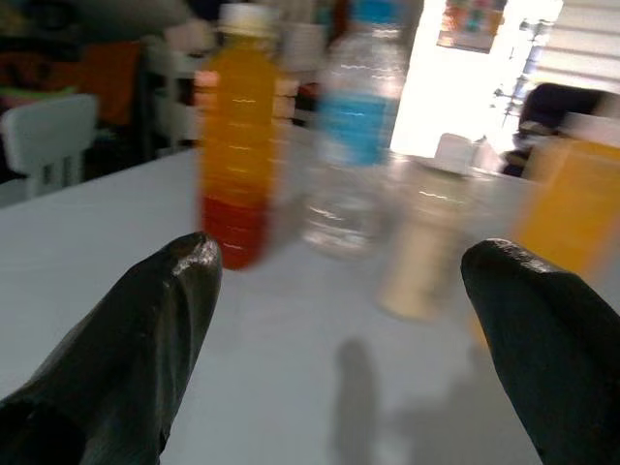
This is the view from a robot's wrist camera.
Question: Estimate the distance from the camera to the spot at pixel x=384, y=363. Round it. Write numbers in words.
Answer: Twenty-four centimetres

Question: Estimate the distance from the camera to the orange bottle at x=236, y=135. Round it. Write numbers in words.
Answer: Twenty-eight centimetres

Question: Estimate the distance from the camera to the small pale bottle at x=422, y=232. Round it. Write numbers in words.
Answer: Twenty-four centimetres

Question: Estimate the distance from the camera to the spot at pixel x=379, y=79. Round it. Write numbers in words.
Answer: Twenty-nine centimetres

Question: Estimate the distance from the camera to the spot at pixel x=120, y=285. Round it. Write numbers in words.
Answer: Seven centimetres

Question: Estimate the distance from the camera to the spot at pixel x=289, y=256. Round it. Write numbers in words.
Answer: Thirty-five centimetres

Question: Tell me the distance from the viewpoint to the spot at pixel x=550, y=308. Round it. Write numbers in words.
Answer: Seven centimetres

